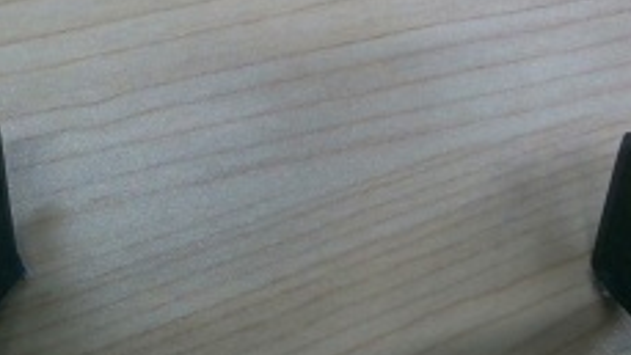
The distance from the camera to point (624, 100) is 12 cm.
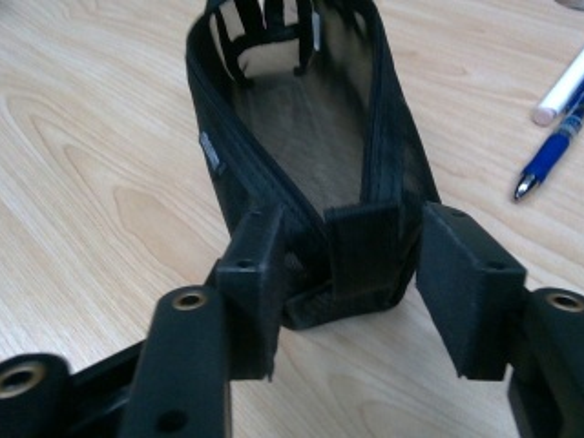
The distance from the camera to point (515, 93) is 25 cm.
